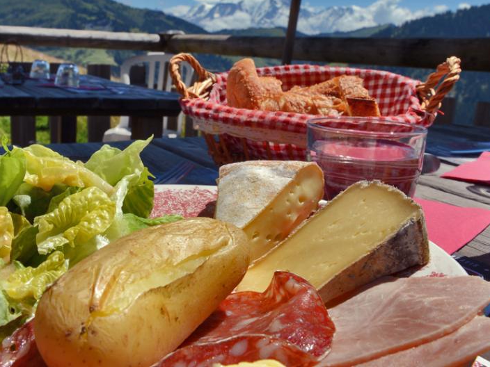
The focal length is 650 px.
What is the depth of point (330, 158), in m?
0.434
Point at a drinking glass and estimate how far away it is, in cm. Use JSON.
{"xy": [366, 151], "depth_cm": 42.5}
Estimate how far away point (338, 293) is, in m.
0.304
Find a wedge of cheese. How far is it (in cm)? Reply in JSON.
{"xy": [349, 242], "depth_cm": 31.8}
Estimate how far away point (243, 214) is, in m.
0.351
